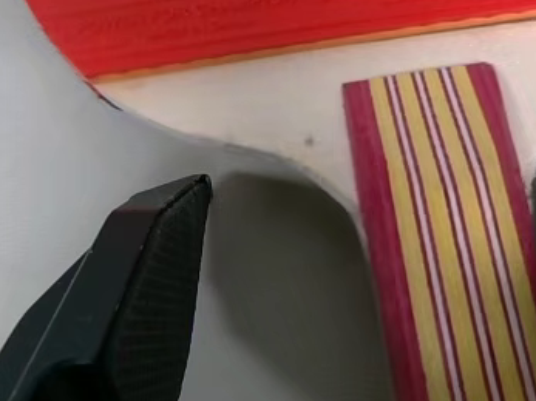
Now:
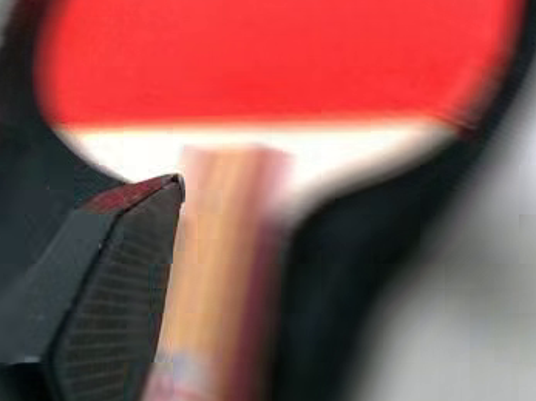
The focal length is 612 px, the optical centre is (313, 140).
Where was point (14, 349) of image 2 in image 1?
on the gripper
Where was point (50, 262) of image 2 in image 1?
on the gripper
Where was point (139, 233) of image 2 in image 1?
on the gripper
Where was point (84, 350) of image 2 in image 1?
on the gripper
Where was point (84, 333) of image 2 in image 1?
on the gripper
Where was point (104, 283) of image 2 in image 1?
on the gripper
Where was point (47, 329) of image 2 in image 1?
on the gripper
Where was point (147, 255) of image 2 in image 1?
on the gripper
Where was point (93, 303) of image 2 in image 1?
on the gripper
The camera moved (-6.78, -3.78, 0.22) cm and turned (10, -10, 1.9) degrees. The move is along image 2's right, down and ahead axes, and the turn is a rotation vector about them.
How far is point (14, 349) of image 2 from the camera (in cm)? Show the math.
Same point in image 1: it moves with the camera, so can't triangulate
Depth by eye: about 5.8 cm
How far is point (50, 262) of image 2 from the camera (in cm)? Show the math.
Same point in image 1: it moves with the camera, so can't triangulate
Depth by eye: about 7.0 cm
